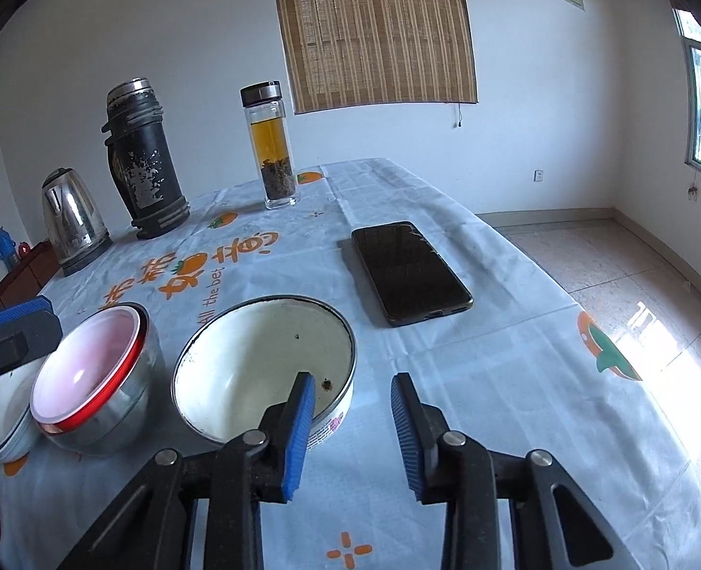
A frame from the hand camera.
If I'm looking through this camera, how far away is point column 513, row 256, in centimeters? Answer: 28.3 centimeters.
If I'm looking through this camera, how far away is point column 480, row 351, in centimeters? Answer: 19.3 centimeters.
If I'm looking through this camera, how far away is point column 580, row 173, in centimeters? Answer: 189.3 centimeters.
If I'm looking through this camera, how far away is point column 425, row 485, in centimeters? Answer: 6.0 centimeters.
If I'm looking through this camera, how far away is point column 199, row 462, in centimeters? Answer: 6.7 centimeters.
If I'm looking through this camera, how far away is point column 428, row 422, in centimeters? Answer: 8.2 centimeters.
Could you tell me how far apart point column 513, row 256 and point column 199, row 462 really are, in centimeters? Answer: I get 31.8 centimeters.
